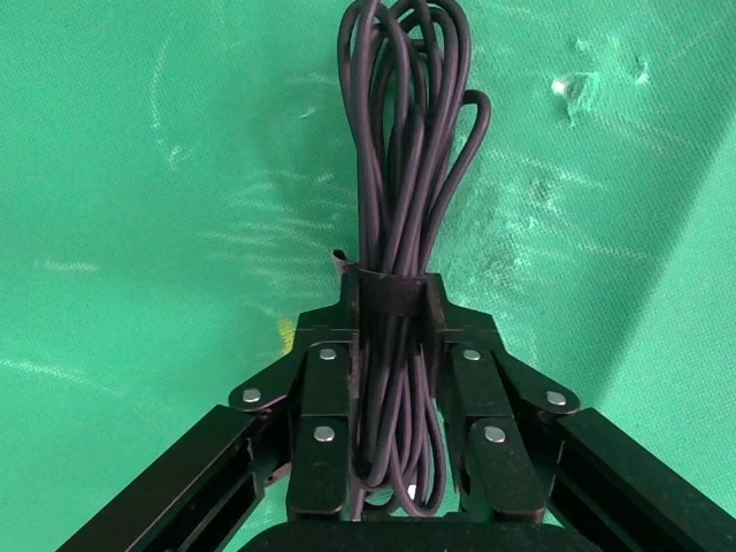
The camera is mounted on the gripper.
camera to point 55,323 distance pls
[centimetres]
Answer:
Roughly 17.4 centimetres.
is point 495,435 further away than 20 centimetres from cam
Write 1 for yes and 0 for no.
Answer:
0
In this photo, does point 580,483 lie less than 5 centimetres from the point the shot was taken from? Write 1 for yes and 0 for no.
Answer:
0
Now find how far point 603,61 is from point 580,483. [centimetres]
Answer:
Around 12.7 centimetres.
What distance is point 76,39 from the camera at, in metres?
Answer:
Close to 0.160 metres.
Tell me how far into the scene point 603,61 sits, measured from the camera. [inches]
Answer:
It's 6.2 inches away.
